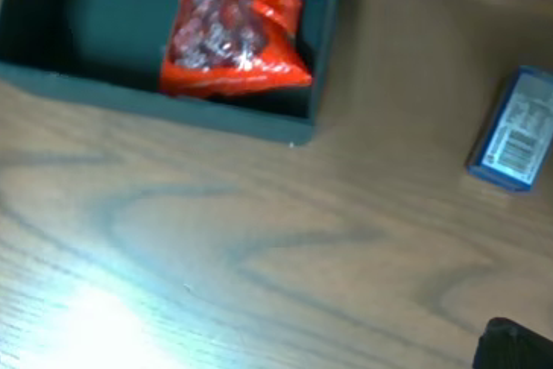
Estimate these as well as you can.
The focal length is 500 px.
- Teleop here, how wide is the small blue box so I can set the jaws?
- 42 mm
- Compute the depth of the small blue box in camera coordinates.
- 323 mm
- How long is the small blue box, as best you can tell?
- 80 mm
